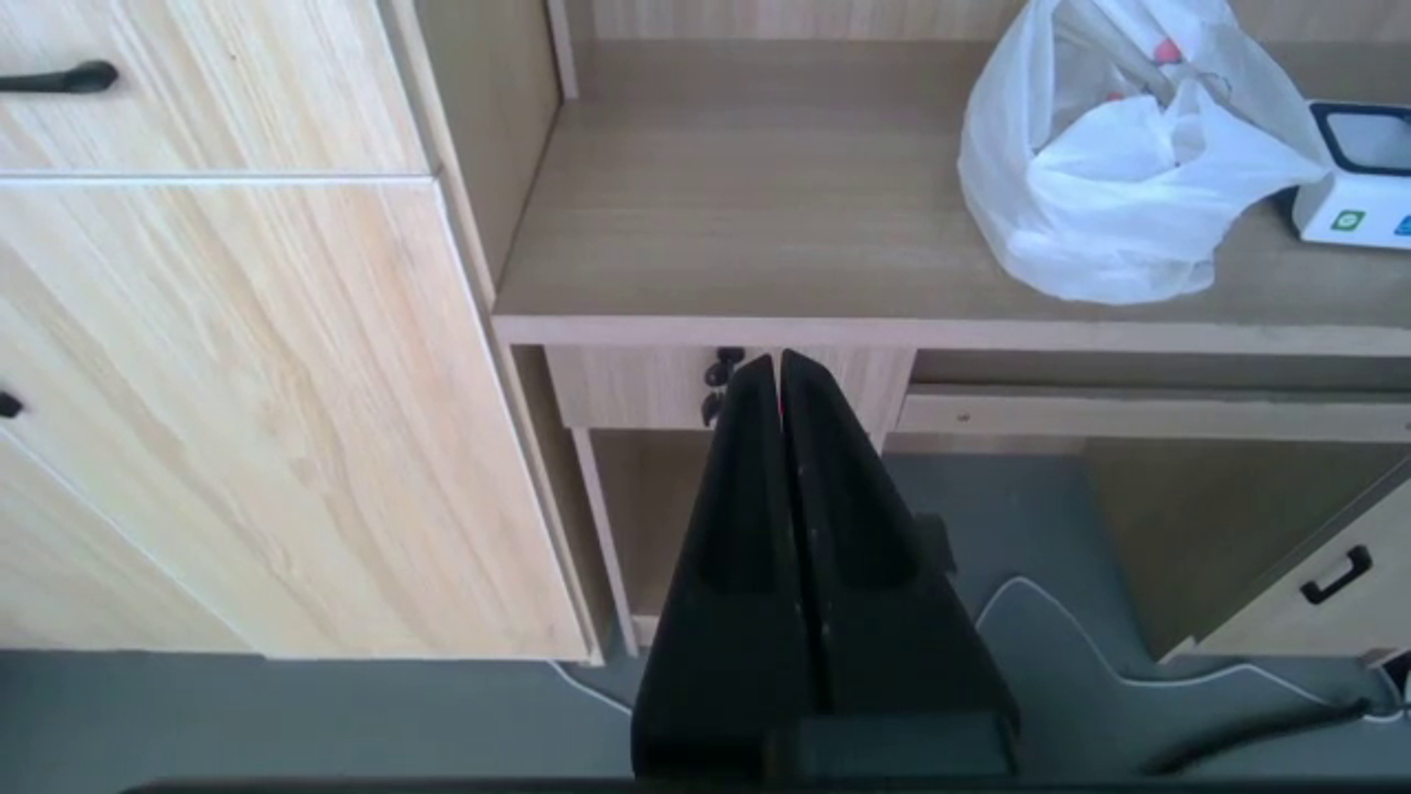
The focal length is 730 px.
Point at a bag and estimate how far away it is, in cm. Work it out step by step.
Position in the image: (1138, 120)
Endpoints: (962, 152), (1326, 152)
Size in pixels = 1326 - 962 = 364 px
Actual size ≈ 23.9 cm
Depth = focal length · actual size / size in pixels = 730 · 23.9 / 364 = 47.9 cm
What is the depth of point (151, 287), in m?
0.468
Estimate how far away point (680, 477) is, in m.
1.027
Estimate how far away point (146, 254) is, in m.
0.448
